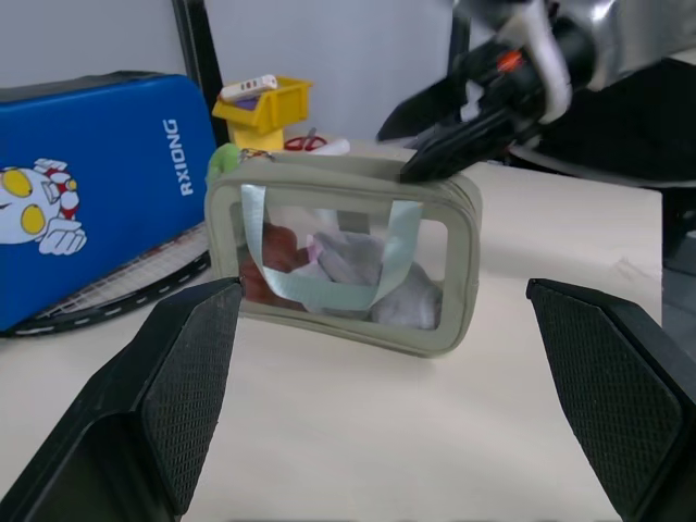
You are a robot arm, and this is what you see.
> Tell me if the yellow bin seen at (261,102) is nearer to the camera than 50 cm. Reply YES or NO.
NO.
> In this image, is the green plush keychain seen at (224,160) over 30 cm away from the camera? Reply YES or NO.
YES.
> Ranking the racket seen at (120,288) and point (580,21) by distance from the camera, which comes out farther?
I'd go with the racket seen at (120,288).
